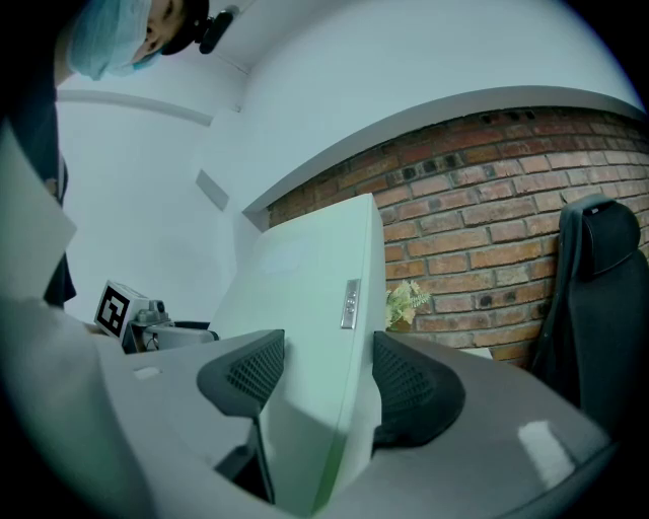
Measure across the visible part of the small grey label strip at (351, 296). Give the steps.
Physical size ≈ 3.4 cm
Edge pixels: (347, 328), (354, 280)
Size in pixels = √((354 - 347)² + (328 - 280)²) = 49 px
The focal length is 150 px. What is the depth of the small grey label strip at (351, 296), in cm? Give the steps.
Depth = focal length · physical size / size in pixels = 150 · 3.4 / 49 = 10.4 cm
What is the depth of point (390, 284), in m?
0.461
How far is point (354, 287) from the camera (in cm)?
10.7
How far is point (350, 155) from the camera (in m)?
0.459
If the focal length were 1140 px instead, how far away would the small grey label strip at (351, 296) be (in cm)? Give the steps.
Depth = focal length · physical size / size in pixels = 1140 · 3.4 / 49 = 79.1 cm
